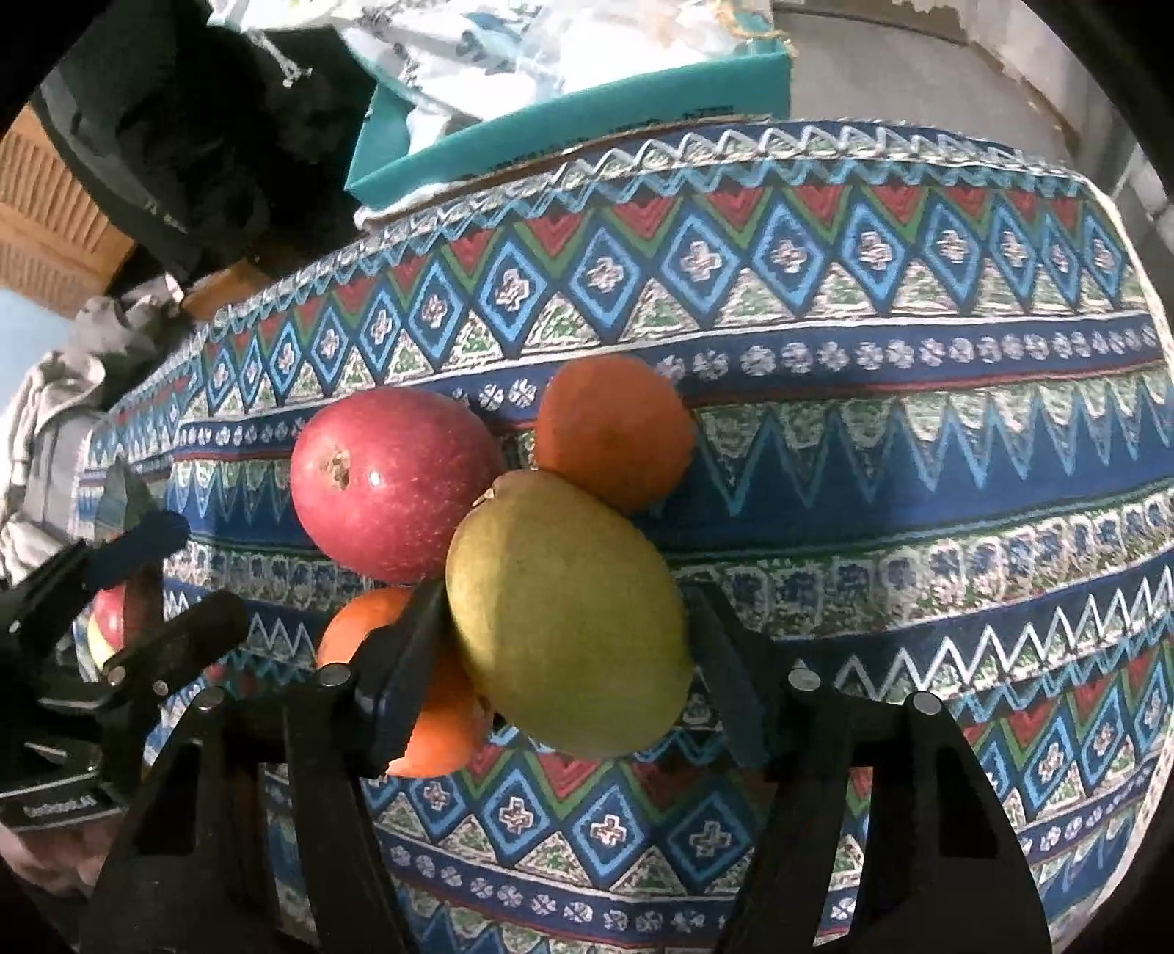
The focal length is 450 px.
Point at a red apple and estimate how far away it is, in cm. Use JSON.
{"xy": [389, 468], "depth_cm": 12.0}
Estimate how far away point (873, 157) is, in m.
0.119
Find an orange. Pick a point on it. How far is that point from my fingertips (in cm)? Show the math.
Where the fingertips would meet: pixel (571, 599), depth ~ 12.9 cm
Orange: pixel (613, 428), depth ~ 11.6 cm
Ahead = object depth - fingertip depth = 11.6 - 12.9 = -1.3 cm
Right of the fingertips ~ 1.1 cm
Down from the fingertips ~ -4.8 cm
Straight-line distance = sqrt(ahead**2 + right**2 + down**2) = sqrt((-1.3)**2 + 1.1**2 + (-4.8)**2) = 5.1 cm
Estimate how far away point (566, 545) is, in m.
0.095
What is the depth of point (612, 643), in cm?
8.8
